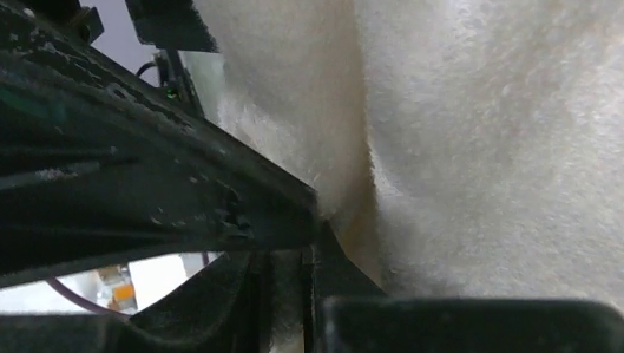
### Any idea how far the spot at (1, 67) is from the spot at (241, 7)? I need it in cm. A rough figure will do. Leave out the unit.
5

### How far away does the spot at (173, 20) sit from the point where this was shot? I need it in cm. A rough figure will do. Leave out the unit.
16

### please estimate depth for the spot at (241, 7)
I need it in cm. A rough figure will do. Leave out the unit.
10

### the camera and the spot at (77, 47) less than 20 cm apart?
Yes

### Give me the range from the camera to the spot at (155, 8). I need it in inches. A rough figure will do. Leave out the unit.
6

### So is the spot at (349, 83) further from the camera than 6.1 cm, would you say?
Yes

